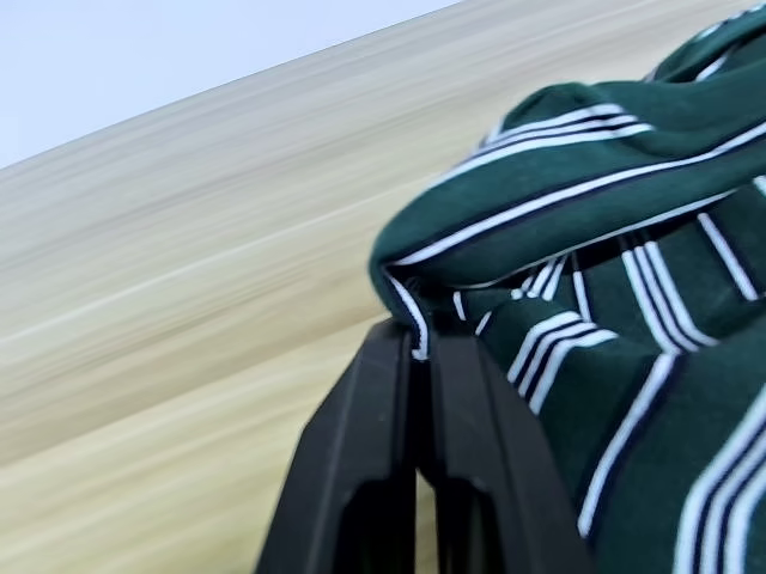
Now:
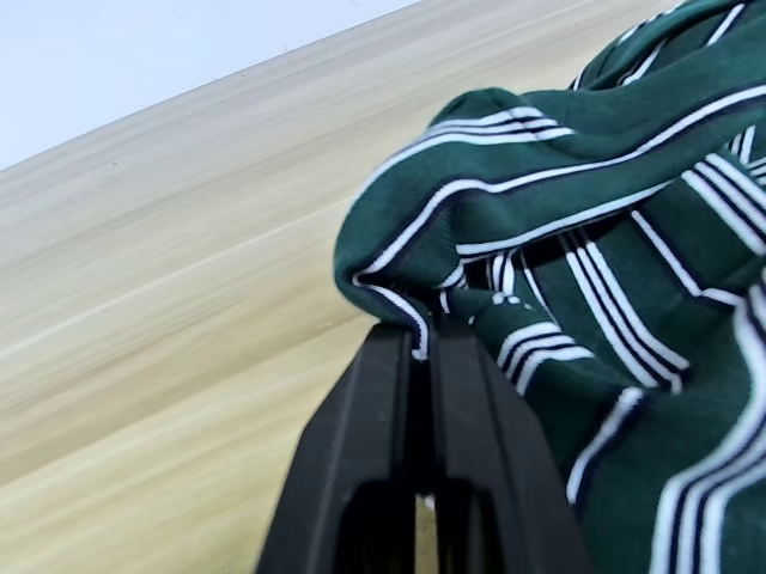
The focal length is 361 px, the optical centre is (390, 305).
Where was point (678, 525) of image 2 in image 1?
on the gripper
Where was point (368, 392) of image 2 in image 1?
on the gripper
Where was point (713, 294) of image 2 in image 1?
out of view
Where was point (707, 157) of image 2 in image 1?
out of view
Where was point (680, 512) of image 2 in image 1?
on the gripper
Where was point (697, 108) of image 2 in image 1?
out of view
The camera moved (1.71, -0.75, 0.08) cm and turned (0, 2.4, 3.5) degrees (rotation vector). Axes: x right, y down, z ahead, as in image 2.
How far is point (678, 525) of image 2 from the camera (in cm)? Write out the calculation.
In image 1: it moves with the camera, so can't triangulate
Depth ~ 6.2 cm
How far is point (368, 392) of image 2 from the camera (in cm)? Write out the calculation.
In image 1: it moves with the camera, so can't triangulate
Depth ~ 6.5 cm
